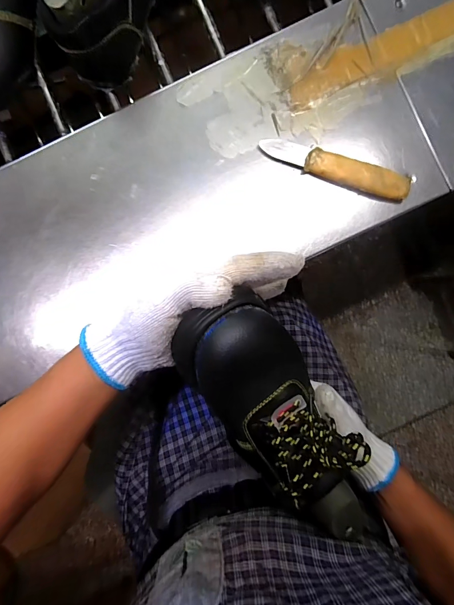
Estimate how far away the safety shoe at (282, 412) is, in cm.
28.9
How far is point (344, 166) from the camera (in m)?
0.350
